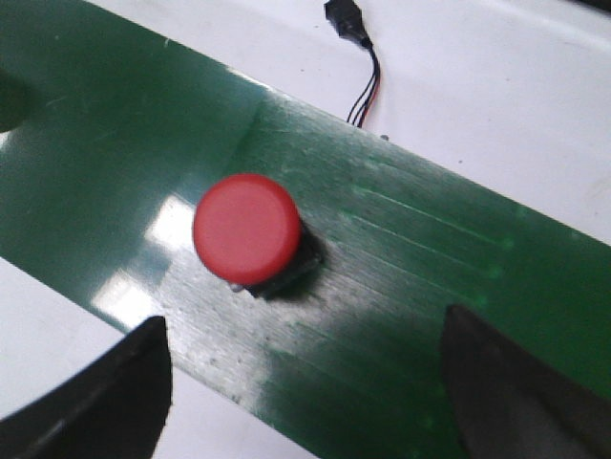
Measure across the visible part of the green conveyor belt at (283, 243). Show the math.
Physical size ≈ 14.4 cm
Edge pixels: (215, 389), (341, 122)
Apparent size = √((341 − 215)² + (389 − 122)²) = 295 px
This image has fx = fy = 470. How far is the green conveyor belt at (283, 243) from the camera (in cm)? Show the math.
Distance from the camera = focal length × physical size ÷ apparent size = 470 × 14.4 ÷ 295 = 22.9 cm
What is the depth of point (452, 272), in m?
0.218
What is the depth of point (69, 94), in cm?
25.4
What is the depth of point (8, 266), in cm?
30.7
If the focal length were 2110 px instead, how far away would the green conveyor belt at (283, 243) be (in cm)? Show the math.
Distance from the camera = focal length × physical size ÷ apparent size = 2110 × 14.4 ÷ 295 = 103.0 cm
